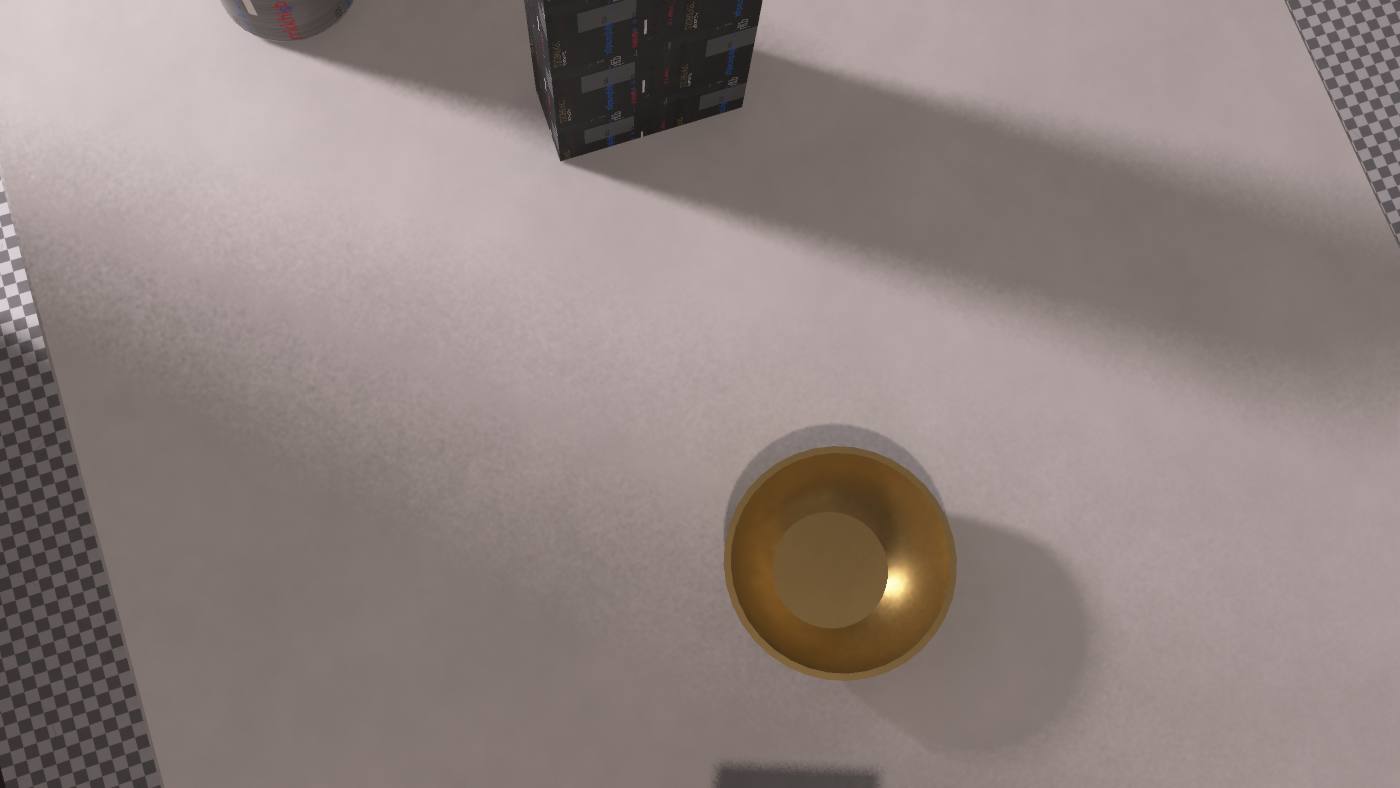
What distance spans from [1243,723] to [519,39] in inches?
17.96

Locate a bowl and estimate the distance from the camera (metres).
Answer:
(840,563), 0.657 metres

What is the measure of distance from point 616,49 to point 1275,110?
1.101 feet

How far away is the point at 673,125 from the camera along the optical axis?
70.0 centimetres

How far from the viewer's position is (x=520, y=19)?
71.2cm

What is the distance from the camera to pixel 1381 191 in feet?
4.539

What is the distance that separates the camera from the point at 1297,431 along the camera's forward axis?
68.5cm

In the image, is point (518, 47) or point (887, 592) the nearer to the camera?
point (887, 592)

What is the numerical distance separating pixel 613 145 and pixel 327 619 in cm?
25.3

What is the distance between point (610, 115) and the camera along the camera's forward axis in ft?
2.178

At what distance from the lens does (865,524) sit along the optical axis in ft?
2.169

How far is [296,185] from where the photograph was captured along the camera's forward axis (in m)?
0.687

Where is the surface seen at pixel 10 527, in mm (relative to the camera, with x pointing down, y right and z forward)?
(112, -581, 1249)

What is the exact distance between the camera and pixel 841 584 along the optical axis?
2.147 feet

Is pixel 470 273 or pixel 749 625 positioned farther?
pixel 470 273

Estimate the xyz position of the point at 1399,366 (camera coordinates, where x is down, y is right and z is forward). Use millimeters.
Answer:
(-13, 328, 695)

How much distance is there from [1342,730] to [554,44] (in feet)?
1.479

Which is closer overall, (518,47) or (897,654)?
(897,654)
